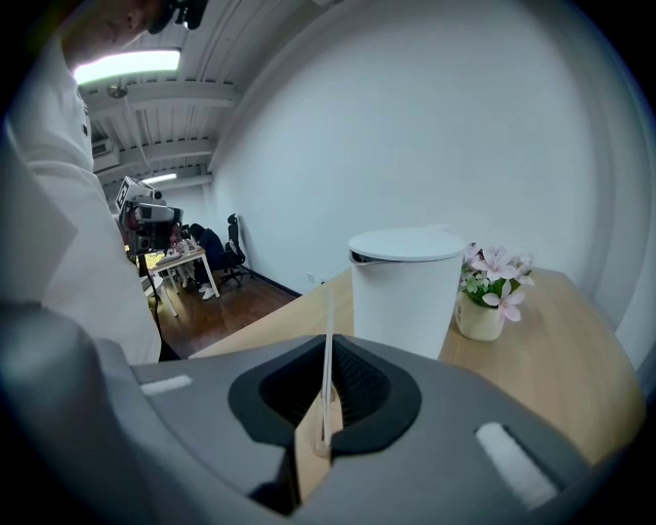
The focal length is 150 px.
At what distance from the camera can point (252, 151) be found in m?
1.581

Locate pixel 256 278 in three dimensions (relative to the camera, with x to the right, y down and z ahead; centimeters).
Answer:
(-134.4, 34.2, 271.8)

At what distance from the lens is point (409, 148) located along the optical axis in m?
0.584

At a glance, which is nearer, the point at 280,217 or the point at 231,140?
the point at 280,217

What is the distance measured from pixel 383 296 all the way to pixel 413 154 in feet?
2.513

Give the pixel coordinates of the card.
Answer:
[326,374]

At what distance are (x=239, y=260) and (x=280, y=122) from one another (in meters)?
2.288

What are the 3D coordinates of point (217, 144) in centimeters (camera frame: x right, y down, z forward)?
(-233.0, -243.4, 237.2)

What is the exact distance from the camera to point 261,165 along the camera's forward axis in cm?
151.6

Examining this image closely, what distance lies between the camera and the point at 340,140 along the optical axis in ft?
2.708

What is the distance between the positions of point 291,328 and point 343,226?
81.2 centimetres

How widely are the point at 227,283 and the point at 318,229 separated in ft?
7.949

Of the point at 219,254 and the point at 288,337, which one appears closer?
the point at 288,337

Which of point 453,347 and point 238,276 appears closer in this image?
point 453,347

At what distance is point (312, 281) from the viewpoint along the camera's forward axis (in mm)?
1519

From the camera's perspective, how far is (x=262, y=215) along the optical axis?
180.8cm

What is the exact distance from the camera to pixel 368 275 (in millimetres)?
142

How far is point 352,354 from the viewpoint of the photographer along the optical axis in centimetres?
8.7
